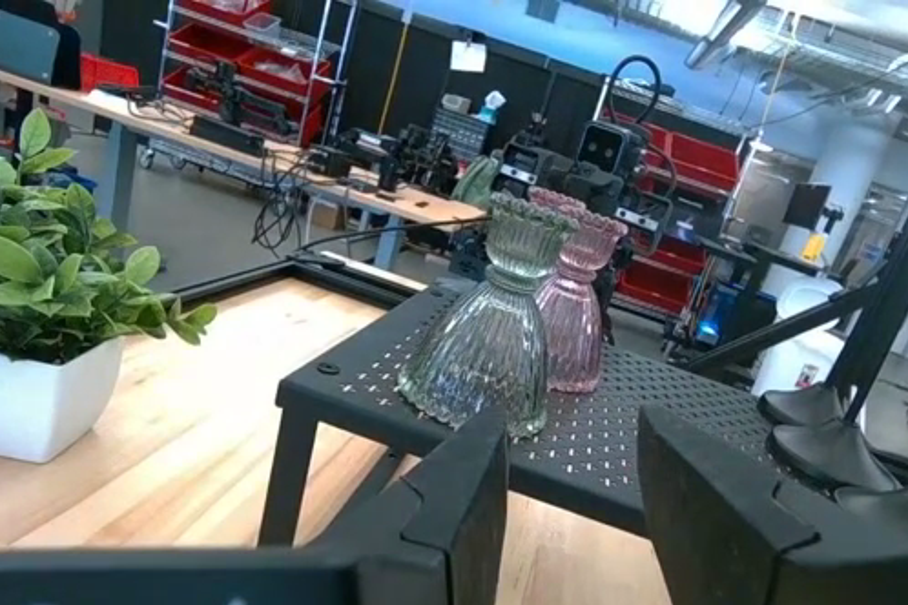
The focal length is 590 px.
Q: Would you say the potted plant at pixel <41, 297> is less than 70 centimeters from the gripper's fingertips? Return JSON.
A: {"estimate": true}
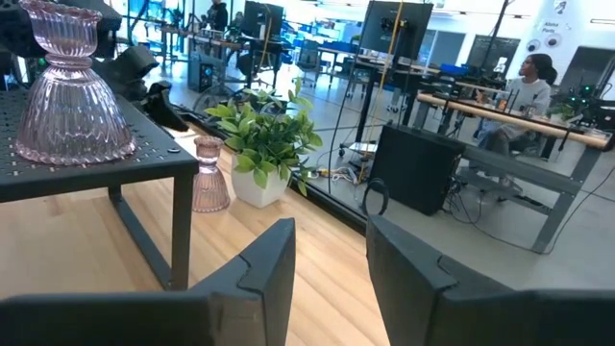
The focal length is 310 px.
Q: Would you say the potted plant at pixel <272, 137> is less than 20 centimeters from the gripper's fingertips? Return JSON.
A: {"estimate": false}
